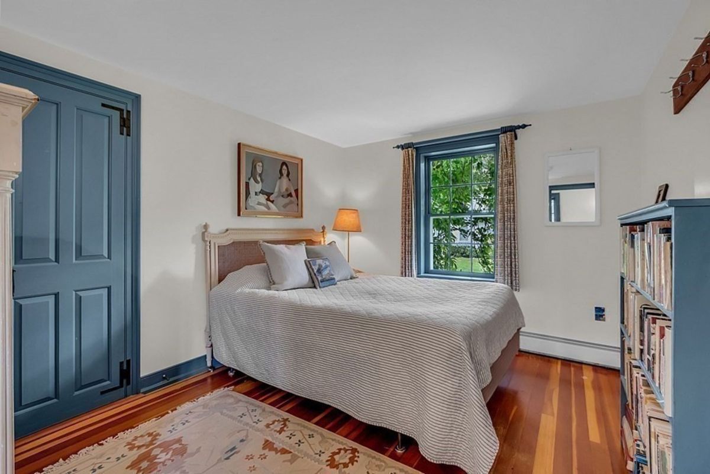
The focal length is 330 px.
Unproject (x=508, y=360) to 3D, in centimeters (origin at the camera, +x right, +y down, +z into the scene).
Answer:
(112, 90, 238)

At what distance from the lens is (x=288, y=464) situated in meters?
1.69

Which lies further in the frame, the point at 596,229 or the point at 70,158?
the point at 596,229

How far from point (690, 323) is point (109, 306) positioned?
300 centimetres

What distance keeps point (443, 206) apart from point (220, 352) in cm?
287

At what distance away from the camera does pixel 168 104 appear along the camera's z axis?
8.63 ft

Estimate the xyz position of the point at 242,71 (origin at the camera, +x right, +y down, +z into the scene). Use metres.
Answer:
(-0.83, -1.22, 2.42)

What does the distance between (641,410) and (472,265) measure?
248 cm

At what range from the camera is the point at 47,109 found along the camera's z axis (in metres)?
2.02

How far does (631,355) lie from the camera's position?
1.60 m

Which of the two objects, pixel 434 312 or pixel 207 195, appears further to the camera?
pixel 207 195

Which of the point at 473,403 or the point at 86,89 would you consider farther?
the point at 86,89

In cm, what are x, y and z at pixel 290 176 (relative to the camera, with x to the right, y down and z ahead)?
(-73, -68, 371)

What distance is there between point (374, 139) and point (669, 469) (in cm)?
382

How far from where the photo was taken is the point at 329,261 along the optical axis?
10.7 feet

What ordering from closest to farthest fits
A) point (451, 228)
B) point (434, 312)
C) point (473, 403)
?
point (473, 403) < point (434, 312) < point (451, 228)

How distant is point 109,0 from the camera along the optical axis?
1.67m

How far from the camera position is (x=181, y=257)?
2.71 m

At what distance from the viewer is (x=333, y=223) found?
4.30m

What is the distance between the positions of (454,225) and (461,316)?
224cm

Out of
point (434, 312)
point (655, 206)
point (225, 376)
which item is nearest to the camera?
point (655, 206)

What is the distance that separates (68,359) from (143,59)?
206cm

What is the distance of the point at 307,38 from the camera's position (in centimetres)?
200
